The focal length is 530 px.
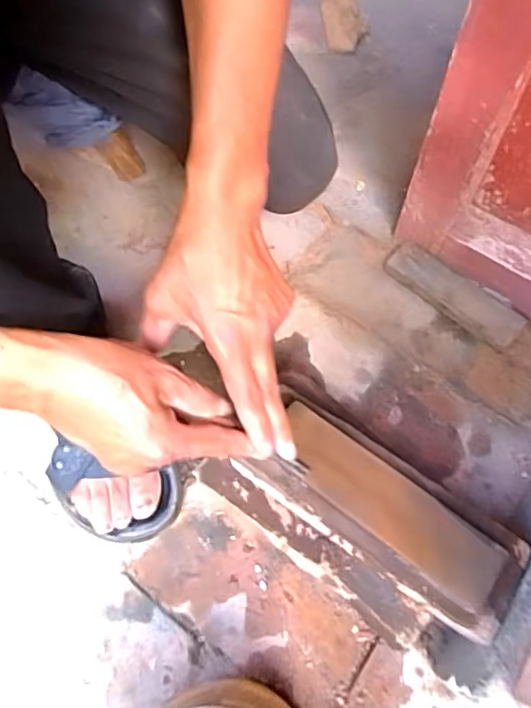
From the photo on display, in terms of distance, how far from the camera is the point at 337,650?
1.604 feet

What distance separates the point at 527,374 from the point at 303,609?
0.341 m

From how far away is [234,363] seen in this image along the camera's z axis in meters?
0.375

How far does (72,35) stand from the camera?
1.295 ft

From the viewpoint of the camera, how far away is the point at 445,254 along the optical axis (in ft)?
1.992

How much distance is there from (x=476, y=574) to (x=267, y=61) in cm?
38.6

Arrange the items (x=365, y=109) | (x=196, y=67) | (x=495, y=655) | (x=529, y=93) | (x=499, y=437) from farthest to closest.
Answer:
(x=365, y=109)
(x=499, y=437)
(x=529, y=93)
(x=495, y=655)
(x=196, y=67)

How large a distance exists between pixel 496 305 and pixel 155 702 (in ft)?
1.687

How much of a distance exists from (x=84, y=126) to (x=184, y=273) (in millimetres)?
261

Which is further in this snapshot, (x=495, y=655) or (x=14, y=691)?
(x=14, y=691)

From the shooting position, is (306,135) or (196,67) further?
(306,135)

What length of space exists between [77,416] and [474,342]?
1.436ft

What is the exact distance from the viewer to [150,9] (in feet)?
1.352

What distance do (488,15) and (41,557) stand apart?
0.608 m

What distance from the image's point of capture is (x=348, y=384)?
22.98 inches

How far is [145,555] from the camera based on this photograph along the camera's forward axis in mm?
525

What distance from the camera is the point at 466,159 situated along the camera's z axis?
1.612 feet

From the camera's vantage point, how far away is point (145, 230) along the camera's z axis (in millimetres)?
677

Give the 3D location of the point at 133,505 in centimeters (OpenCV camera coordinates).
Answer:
(-12.2, 14.0, 50.9)

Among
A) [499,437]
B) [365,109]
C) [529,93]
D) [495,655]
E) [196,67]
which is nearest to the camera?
[196,67]

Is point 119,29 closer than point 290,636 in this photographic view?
Yes

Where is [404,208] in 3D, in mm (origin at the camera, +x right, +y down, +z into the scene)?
(159, -166, 590)

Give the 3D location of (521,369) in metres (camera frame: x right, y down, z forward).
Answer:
(0.285, 0.016, 0.583)
